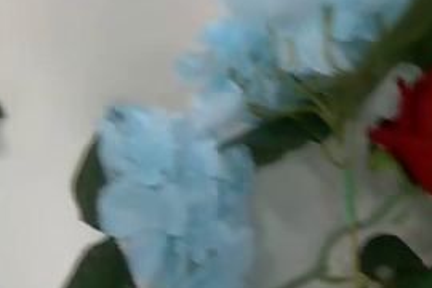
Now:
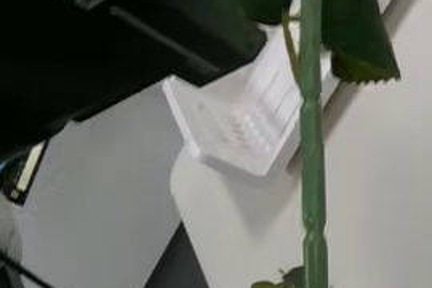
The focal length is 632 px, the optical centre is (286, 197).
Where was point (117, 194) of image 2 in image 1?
out of view
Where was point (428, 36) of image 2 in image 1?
out of view
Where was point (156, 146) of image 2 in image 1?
out of view
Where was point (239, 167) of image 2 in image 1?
out of view
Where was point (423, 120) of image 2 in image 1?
out of view
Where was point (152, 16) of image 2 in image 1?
out of view
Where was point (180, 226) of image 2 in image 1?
out of view
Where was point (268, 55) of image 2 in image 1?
out of view
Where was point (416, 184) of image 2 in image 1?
out of view
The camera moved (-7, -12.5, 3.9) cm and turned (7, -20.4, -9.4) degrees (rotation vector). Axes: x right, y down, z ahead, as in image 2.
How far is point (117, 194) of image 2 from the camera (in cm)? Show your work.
Same point in image 1: out of view, so can't triangulate
Depth ≈ 267.2 cm
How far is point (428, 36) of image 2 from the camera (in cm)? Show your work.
Same point in image 1: out of view, so can't triangulate
Depth ≈ 66.1 cm
